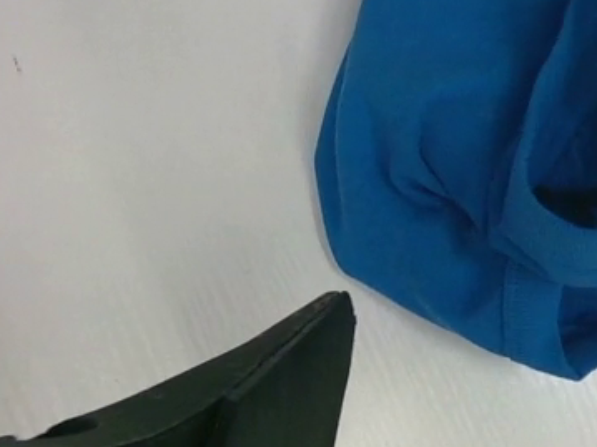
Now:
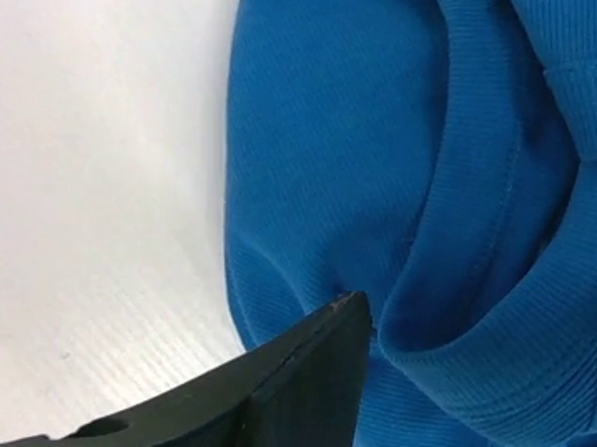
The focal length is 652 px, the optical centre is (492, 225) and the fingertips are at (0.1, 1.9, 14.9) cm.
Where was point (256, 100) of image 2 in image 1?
[392, 2]
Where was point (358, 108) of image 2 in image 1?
[468, 26]
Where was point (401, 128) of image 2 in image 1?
[494, 47]
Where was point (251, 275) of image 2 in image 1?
[352, 117]
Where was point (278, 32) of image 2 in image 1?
out of view
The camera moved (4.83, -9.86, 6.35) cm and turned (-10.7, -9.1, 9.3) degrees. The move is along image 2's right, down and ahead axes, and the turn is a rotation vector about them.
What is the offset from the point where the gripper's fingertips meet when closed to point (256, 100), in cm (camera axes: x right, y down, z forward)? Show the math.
Match in image 1: (392, 2)
Lens distortion: small
With the camera's turn undone = (392, 2) rotated by (10.7, 9.1, -9.3) degrees = (445, -127)
Disparity in y = -127 - 100 = -227 px
Pixels from centre = -127 - 225 = -352 px
Depth = (focal length · move down - pixels from centre · move ahead) / disparity = (652 · (-9.86) - (-352) · 6.35) / (-227) = (-6428.72 - (-2235.2)) / (-227) = -4193.52 / (-227) = 18.5 cm
Right of the camera = (x - centre x) · depth / focal length = (256 - 492) · 18.5 / 652 = -6.7 cm
Down from the camera = (y - centre y) · depth / focal length = (100 - 225) · 18.5 / 652 = -3.5 cm
From the fingertips = (right, down, depth) - fingertips = (-6.7, -3.5, 18.5) - (0.1, 1.9, 14.9) = (-6.8, -5.4, 3.6) cm
Would the fingertips close on that exact spot? no
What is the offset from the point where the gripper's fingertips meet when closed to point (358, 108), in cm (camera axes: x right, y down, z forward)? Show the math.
Match in image 1: (468, 26)
Lens distortion: small
With the camera's turn undone = (468, 26) rotated by (10.7, 9.1, -9.3) degrees = (529, -119)
Disparity in y = -119 - 108 = -227 px
Pixels from centre = -119 - 225 = -344 px
Depth = (focal length · move down - pixels from centre · move ahead) / disparity = (652 · (-9.86) - (-344) · 6.35) / (-227) = (-6428.72 - (-2184.4)) / (-227) = -4244.32 / (-227) = 18.7 cm
Right of the camera = (x - centre x) · depth / focal length = (358 - 492) · 18.7 / 652 = -3.8 cm
Down from the camera = (y - centre y) · depth / focal length = (108 - 225) · 18.7 / 652 = -3.4 cm
From the fingertips = (right, down, depth) - fingertips = (-3.8, -3.4, 18.7) - (0.1, 1.9, 14.9) = (-3.9, -5.3, 3.8) cm
Would the fingertips close on that exact spot? no
